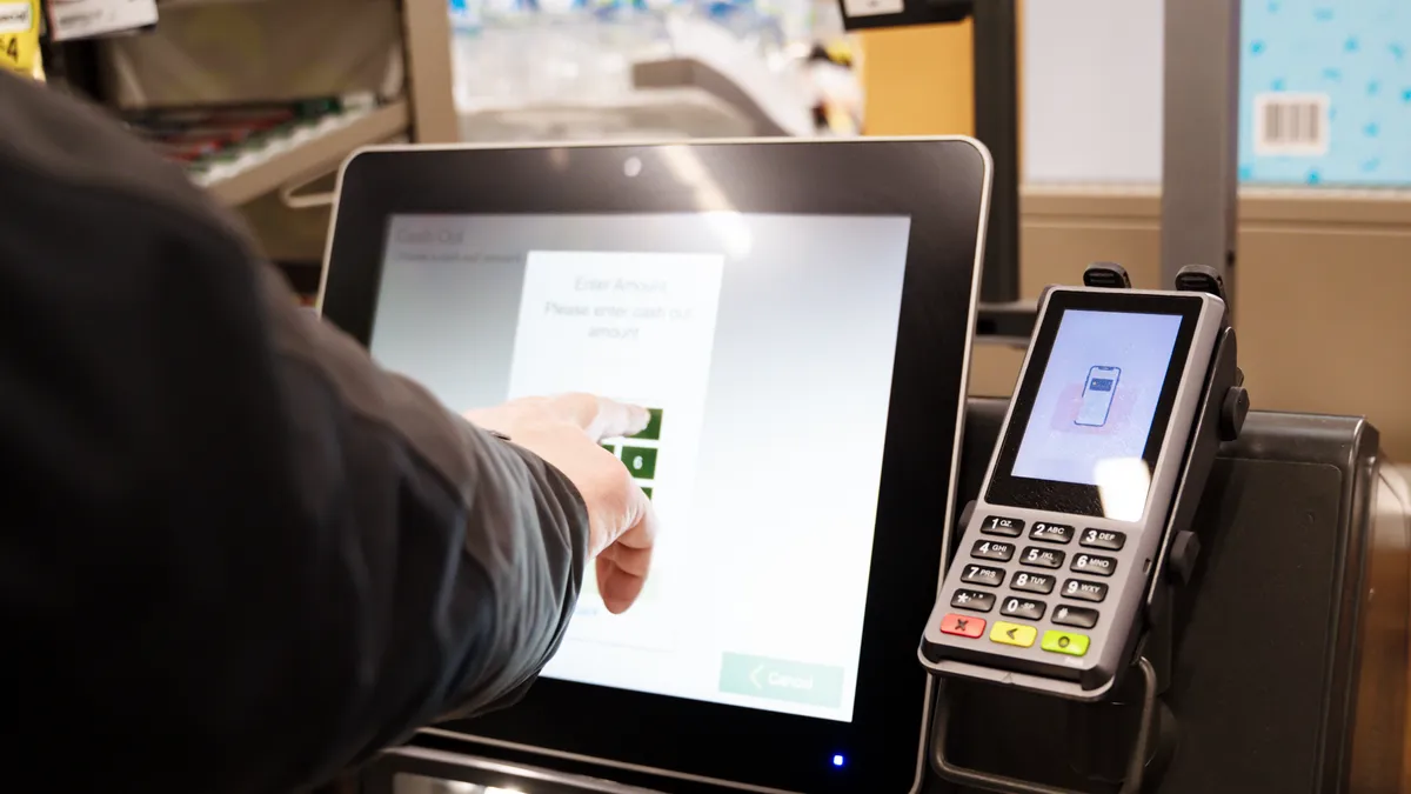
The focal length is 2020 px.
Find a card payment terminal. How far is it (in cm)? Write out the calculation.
Location: (1078, 493)
Edge pixels: (1004, 682), (1155, 293)
Size in the image = √((1155 − 1004)² + (682 − 293)²) = 417 px
Actual size ≈ 17.1 cm
Depth = focal length × actual size ÷ size in the image = 2020 × 17.1 ÷ 417 = 82.8 cm
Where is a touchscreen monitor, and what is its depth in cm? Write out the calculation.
Location: (714, 434)
Edge pixels: (536, 218), (854, 693)
Size in the image = √((854 − 536)² + (693 − 218)²) = 572 px
Actual size ≈ 26.8 cm
Depth = focal length × actual size ÷ size in the image = 2020 × 26.8 ÷ 572 = 94.6 cm
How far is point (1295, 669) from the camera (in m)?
0.849
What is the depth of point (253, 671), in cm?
61.3
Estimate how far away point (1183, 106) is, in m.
1.055
